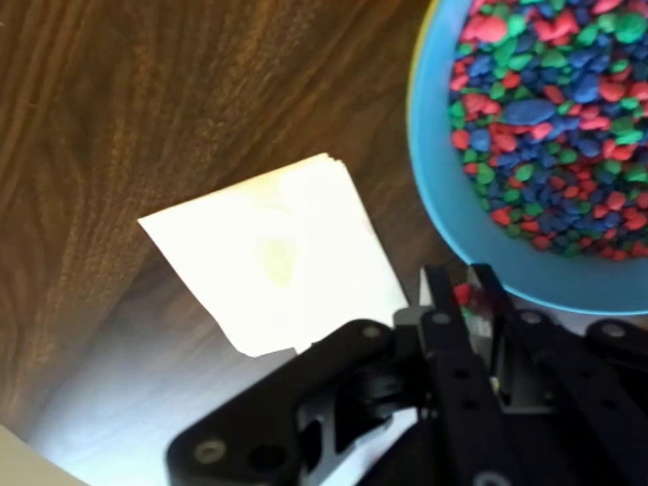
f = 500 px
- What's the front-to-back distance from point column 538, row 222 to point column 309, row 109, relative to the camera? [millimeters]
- 35 mm.
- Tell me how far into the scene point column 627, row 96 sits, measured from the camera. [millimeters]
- 172 mm.
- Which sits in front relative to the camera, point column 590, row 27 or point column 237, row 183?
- Point column 590, row 27.
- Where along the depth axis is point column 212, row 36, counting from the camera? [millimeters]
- 227 mm.
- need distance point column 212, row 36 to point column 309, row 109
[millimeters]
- 53 mm.
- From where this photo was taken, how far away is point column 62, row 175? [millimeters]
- 283 mm.
